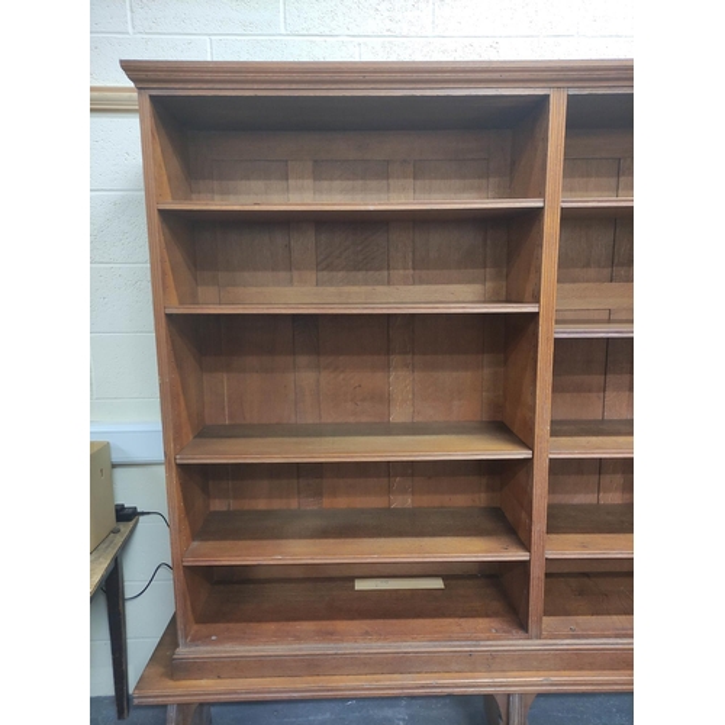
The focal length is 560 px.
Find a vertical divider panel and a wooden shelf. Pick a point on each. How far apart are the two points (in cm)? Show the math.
Vertical divider panel: pixel (545, 354), depth ≈ 149.2 cm
Wooden shelf: pixel (351, 210), depth ≈ 147.0 cm
Difference across the image ≈ 63.7 cm
Depth difference = 149.2 - 147.0 = 2.2 cm
Distance = √(difference across the image² + depth difference²) = √(63.7² + 2.2²) = 63.7 cm
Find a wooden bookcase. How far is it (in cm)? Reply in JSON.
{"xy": [396, 370], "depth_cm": 179.8}
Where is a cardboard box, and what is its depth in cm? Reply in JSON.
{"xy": [100, 493], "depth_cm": 172.9}
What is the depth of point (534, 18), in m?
1.721
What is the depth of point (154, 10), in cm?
169.7
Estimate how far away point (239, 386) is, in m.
1.791
